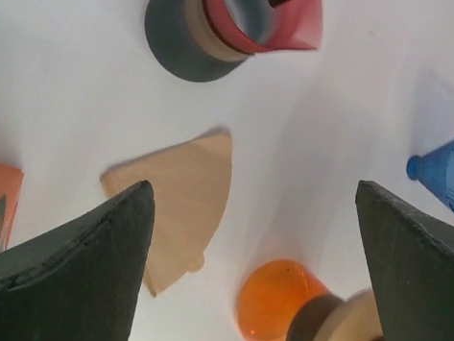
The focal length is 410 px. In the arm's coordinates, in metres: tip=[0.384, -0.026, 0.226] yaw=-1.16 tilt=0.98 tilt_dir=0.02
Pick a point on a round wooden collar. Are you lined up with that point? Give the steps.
Round wooden collar: pixel (348, 332)
Spot straight below the gripper: (126, 160)
Offset right in the image ~ 0.115 m
Offset up in the image ~ -0.112 m
Image right, in the arm's axes = (cos(yaw), sin(yaw)) = (cos(-1.16), sin(-1.16)) = (0.399, -0.917)
Image up, in the arm's axes = (-sin(yaw), cos(yaw)) = (0.917, 0.399)
Move = offset right * image right + offset up * image up = 0.115 * (0.399, -0.917) + (-0.112) * (0.917, 0.399) = (-0.057, -0.150) m
Target = tip + move = (0.384, -0.026) + (-0.057, -0.150) = (0.327, -0.176) m
Distance to move = sqrt((-0.057)**2 + (-0.150)**2) = 0.160 m
Lined up (within 0.02 m)? 0.160 >= 0.02, so no
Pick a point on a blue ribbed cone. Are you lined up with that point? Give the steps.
Blue ribbed cone: pixel (442, 169)
Spot straight below the gripper: (126, 160)
Offset right in the image ~ 0.300 m
Offset up in the image ~ -0.016 m
Image right, in the arm's axes = (cos(yaw), sin(yaw)) = (cos(-1.16), sin(-1.16)) = (0.399, -0.917)
Image up, in the arm's axes = (-sin(yaw), cos(yaw)) = (0.917, 0.399)
Move = offset right * image right + offset up * image up = 0.300 * (0.399, -0.917) + (-0.016) * (0.917, 0.399) = (0.105, -0.281) m
Target = tip + move = (0.384, -0.026) + (0.105, -0.281) = (0.489, -0.307) m
Distance to move = sqrt(0.105**2 + (-0.281)**2) = 0.300 m
Lined up (within 0.02 m)? 0.300 >= 0.02, so no
